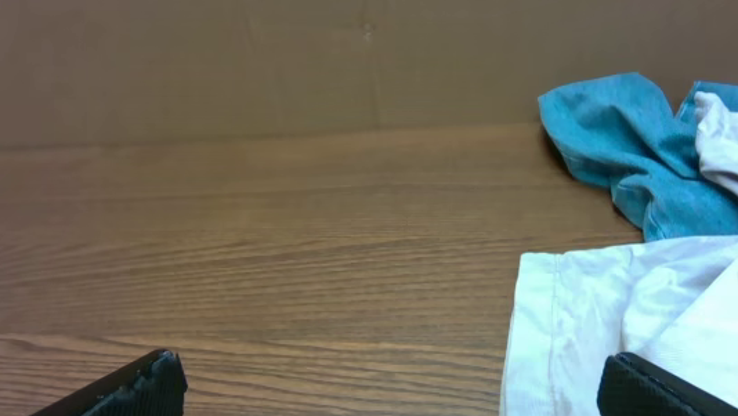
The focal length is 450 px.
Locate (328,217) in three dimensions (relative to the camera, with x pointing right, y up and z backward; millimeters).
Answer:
(-40, -10, -460)

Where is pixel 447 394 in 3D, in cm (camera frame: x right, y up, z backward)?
(4.9, -11.5, -27.3)

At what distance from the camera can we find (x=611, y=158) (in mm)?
406

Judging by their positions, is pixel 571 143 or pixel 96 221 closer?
pixel 571 143

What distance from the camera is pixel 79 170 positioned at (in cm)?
65.1

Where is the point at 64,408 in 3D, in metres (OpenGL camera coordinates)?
(-0.045, -0.030, -0.068)

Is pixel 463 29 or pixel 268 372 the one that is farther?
pixel 463 29

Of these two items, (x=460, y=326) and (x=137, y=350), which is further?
(x=137, y=350)

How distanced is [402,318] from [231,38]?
17.72 inches

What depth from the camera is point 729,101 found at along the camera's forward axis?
0.479 meters

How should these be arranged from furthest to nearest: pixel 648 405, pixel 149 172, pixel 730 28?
pixel 149 172
pixel 730 28
pixel 648 405

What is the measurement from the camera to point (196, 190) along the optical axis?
55.3cm

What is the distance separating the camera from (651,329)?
0.780 feet

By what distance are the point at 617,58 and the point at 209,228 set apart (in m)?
0.515

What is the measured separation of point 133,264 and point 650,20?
0.620 meters

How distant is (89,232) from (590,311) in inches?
19.66

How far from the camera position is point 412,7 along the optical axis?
538mm

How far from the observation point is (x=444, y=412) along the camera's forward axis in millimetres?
263

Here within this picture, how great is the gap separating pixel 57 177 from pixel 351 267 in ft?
1.635

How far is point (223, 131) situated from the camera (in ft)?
2.217

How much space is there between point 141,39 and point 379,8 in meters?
0.325

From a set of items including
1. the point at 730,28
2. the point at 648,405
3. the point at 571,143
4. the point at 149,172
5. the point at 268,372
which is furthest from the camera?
the point at 149,172

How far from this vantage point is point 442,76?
0.579 meters
